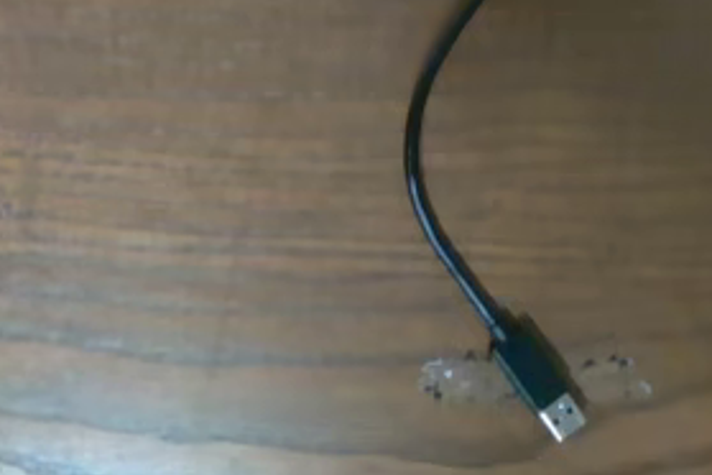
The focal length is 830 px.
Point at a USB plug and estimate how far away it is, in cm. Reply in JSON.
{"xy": [524, 356], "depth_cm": 27.9}
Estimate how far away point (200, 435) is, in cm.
27.4
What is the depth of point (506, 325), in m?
0.280
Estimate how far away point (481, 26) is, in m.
0.270
